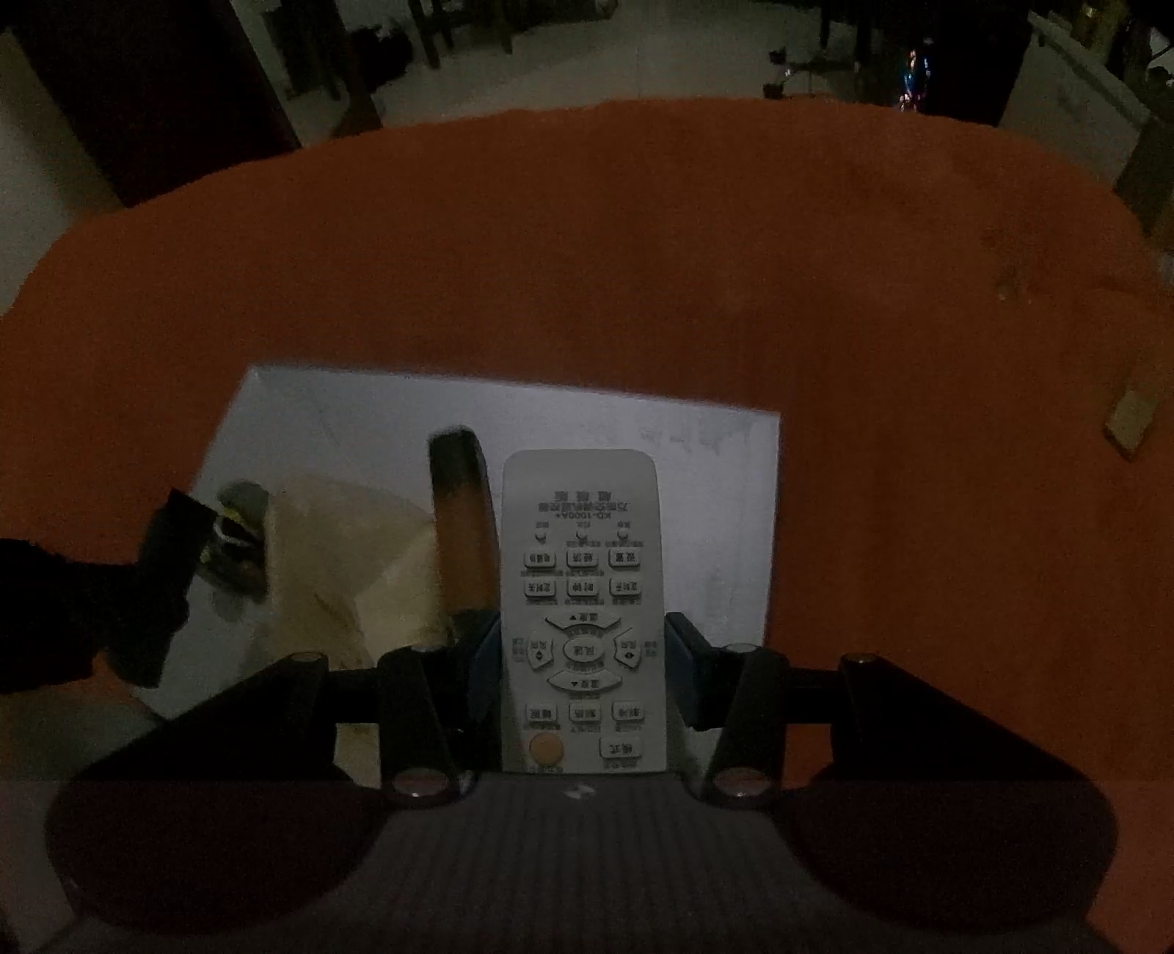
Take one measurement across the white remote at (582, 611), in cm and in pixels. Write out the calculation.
Physical size ≈ 3.8 cm
Edge pixels: (502, 612), (663, 610)
Size in pixels = √((663 - 502)² + (612 - 610)²) = 161 px
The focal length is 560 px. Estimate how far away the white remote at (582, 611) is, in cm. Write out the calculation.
Distance = focal length · physical size / size in pixels = 560 · 3.8 / 161 = 13.2 cm
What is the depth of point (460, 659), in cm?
9.9
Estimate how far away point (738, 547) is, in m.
0.24
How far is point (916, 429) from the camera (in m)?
0.29
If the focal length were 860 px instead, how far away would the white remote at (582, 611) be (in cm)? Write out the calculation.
Distance = focal length · physical size / size in pixels = 860 · 3.8 / 161 = 20.3 cm
